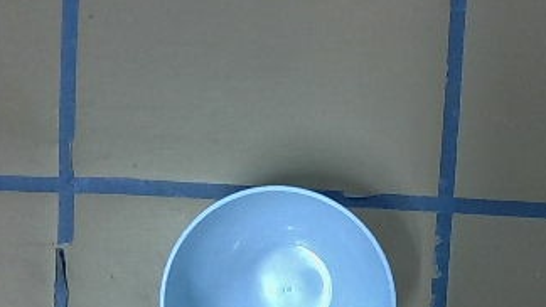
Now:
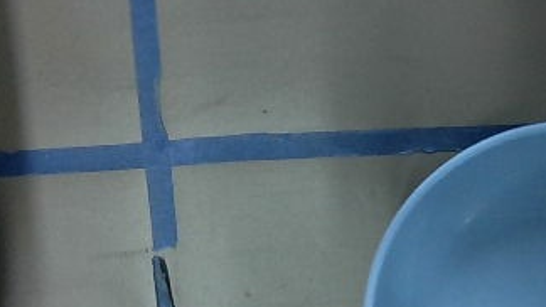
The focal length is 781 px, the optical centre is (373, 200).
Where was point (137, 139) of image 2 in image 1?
[55, 174]
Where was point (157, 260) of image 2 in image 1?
[59, 250]
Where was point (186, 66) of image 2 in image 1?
[89, 133]
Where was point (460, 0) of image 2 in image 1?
[257, 110]
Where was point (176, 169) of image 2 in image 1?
[77, 195]
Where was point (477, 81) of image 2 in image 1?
[264, 159]
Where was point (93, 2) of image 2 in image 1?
[38, 89]
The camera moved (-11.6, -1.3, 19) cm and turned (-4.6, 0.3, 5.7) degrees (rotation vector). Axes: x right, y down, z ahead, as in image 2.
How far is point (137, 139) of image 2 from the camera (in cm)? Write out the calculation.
Same point in image 1: (55, 174)
Lens distortion: small
Corrected for the turn = (55, 174) rotated by (4.6, -0.3, -5.7) degrees = (45, 143)
Parallax in x = 45 − 137 = -92 px
Pixels from centre = 45 − 373 = -328 px
Depth = (focal length × move right − pixels from centre × move ahead) / parallax = (781 × (-11.6) − (-328) × 19) / (-92) = (-9059.6 − (-6232)) / (-92) = -2827.6 / (-92) = 30.7 cm
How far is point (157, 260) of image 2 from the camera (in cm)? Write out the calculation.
Same point in image 1: (59, 250)
Lens distortion: small
Corrected for the turn = (59, 250) rotated by (4.6, -0.3, -5.7) degrees = (59, 218)
Parallax in x = 59 − 157 = -98 px
Pixels from centre = 59 − 373 = -314 px
Depth = (focal length × move right − pixels from centre × move ahead) / parallax = (781 × (-11.6) − (-314) × 19) / (-98) = (-9059.6 − (-5966)) / (-98) = -3093.6 / (-98) = 31.6 cm
